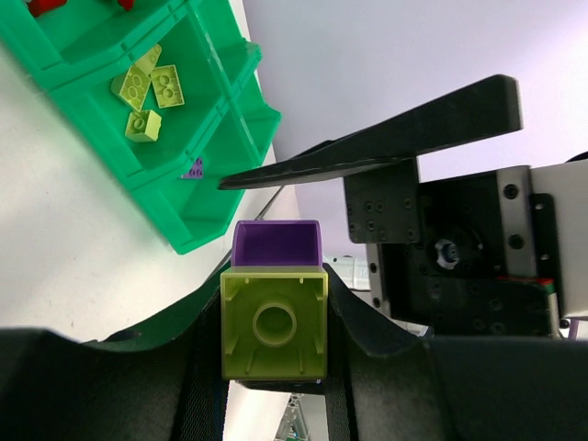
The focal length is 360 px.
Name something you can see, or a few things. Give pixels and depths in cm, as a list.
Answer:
- yellow-green brick (274,323): 11.0 cm

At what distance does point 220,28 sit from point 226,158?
0.674 ft

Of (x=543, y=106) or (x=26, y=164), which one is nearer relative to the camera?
(x=26, y=164)

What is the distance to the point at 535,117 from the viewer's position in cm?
64.7

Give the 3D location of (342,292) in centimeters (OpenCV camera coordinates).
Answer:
(1.5, 2.1, 10.6)

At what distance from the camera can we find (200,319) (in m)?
0.087

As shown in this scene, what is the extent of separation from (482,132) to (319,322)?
0.086 metres

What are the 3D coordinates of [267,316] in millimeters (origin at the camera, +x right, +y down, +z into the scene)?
(-8, 29, 110)

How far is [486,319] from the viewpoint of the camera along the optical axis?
145 mm

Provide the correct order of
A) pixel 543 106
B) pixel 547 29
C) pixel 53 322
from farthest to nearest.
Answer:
1. pixel 543 106
2. pixel 547 29
3. pixel 53 322

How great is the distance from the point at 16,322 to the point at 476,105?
1.260 feet

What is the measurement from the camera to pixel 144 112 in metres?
0.414

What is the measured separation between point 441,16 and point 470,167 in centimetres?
29.2

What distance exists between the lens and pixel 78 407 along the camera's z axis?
0.044m

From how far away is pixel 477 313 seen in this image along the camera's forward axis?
0.484ft

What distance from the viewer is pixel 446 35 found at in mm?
618

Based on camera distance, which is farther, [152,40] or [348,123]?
[348,123]

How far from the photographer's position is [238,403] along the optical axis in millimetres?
692
